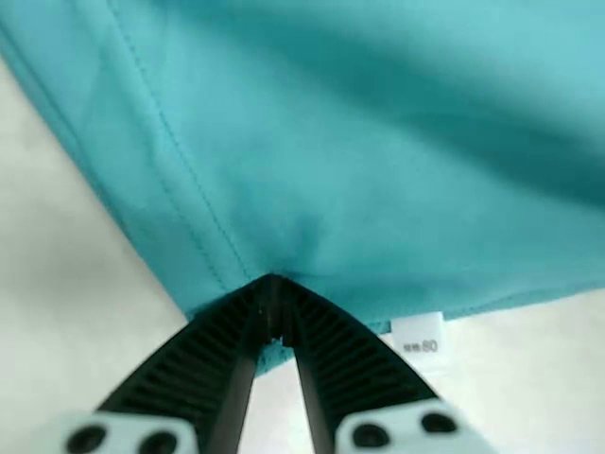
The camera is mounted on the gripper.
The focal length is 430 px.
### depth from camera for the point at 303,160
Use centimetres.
11.3 centimetres.

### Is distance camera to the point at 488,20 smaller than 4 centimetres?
No.

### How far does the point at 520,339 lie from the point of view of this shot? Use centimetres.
12.6 centimetres.

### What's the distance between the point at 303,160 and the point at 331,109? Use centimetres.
1.5 centimetres.

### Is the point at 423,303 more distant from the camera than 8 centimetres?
Yes.

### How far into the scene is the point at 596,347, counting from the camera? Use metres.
0.128 metres.

